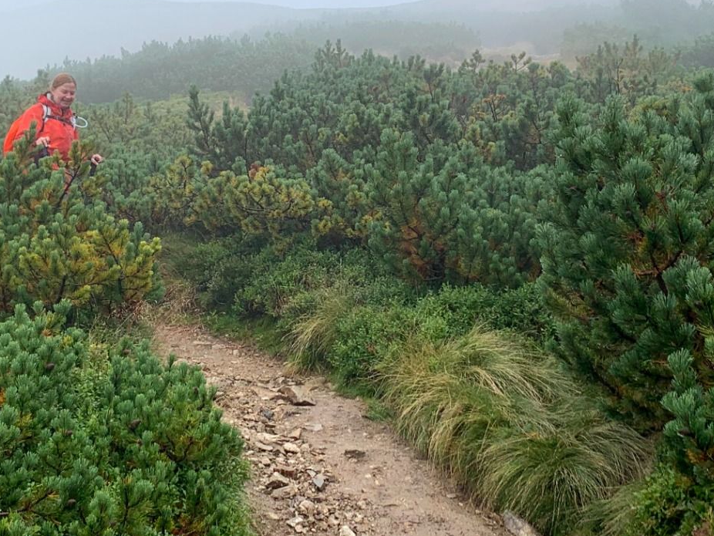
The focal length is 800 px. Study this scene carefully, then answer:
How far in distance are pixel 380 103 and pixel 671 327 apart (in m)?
10.9

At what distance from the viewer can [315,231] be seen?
9.85 m

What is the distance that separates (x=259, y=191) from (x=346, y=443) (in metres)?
4.14

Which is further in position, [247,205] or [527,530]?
[247,205]

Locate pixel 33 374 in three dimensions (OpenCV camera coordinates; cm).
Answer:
(-186, 60, 454)

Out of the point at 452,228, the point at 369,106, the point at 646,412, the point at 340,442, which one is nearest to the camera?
the point at 646,412

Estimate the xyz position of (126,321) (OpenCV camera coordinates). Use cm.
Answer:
(-239, 53, 816)

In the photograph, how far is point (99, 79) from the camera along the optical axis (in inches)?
1118

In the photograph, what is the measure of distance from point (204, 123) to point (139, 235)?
4.91m

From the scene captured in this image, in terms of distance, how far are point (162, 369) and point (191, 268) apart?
5509mm

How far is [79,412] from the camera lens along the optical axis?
4626 millimetres

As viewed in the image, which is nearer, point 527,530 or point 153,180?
point 527,530

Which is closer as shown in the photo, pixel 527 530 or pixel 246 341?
pixel 527 530

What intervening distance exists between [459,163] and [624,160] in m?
4.58

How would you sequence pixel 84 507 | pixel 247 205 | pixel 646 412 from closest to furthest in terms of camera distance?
pixel 84 507
pixel 646 412
pixel 247 205

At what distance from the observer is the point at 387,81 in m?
16.5

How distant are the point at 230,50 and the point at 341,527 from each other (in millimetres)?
27664

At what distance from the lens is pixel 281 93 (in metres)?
13.4

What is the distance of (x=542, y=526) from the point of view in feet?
18.6

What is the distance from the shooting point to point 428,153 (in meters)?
10.4

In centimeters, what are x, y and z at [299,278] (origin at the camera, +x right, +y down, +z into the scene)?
(-70, 10, 950)

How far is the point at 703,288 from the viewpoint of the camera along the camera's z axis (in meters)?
4.01

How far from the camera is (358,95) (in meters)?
15.6
